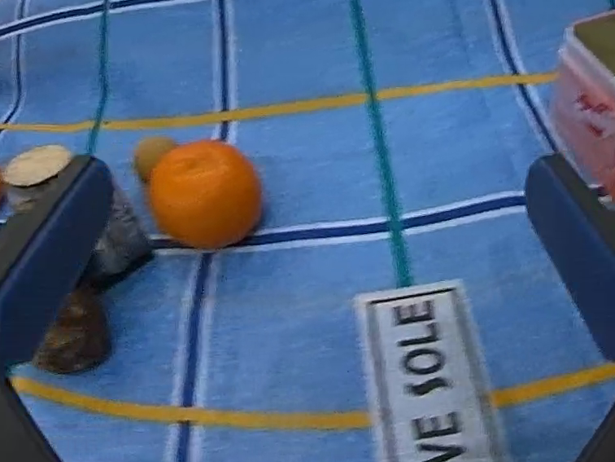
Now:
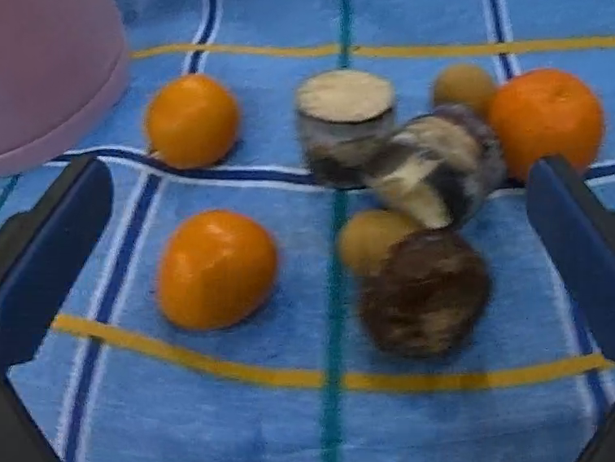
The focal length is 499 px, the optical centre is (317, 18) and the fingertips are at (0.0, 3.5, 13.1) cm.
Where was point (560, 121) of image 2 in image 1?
[189, 190]
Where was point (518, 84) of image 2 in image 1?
[167, 155]
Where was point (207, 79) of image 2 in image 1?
out of view
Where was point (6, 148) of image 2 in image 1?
out of view
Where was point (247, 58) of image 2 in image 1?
[31, 133]
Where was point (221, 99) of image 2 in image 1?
out of view
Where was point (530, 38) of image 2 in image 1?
[254, 105]
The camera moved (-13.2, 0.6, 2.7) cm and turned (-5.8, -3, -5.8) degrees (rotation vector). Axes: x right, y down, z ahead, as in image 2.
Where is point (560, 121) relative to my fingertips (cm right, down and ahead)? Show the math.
Match in image 1: (189, 190)
Lens distortion: too large to triangulate
Estimated depth: about 16.0 cm
Right of the camera: about 8.6 cm
Down from the camera: about 3.7 cm
From the fingertips = (right, down, depth) - fingertips = (8.6, 3.7, 16.0) - (0.0, 3.5, 13.1) = (8.6, 0.2, 2.9) cm
Would closing now pinch that exact spot? no
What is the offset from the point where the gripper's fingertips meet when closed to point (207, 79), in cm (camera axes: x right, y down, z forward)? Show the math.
Match in image 1: out of view, so can't triangulate
Estimated depth: about 20.1 cm
Right of the camera: about -4.6 cm
Down from the camera: about 2.5 cm
From the fingertips = (right, down, depth) - fingertips = (-4.6, 2.5, 20.1) - (0.0, 3.5, 13.1) = (-4.6, -1.0, 7.0) cm
Would closing now pinch that exact spot? no
